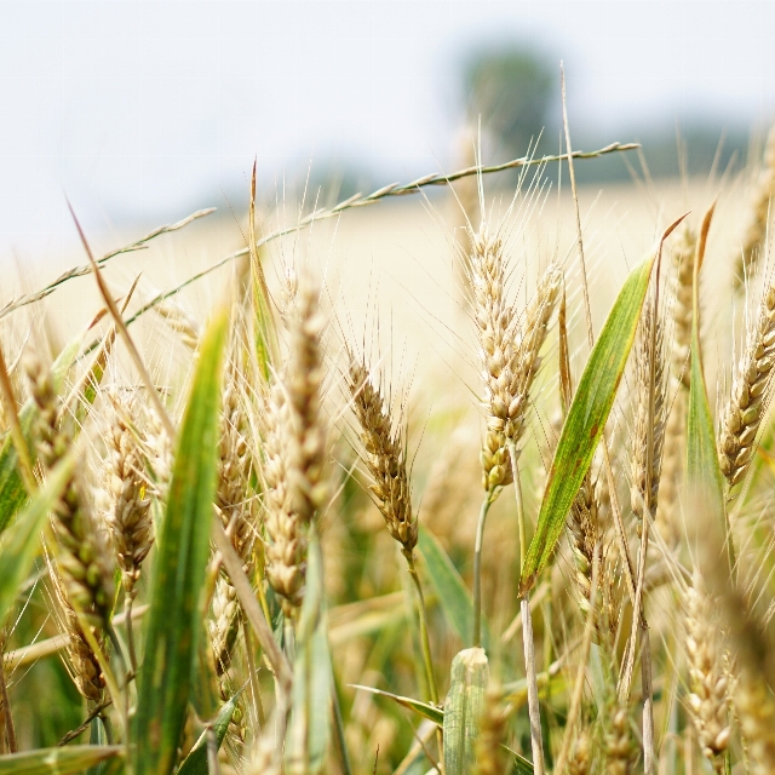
[request] Let's figure out how wide the green leaf blade near (585, 423) is. Use millimeters. Number only.
[reply] 15
[request] Please tell me the depth of the green leaf blade near (585, 423) as seen from the camera. Use millimeters. Number only.
[reply] 389
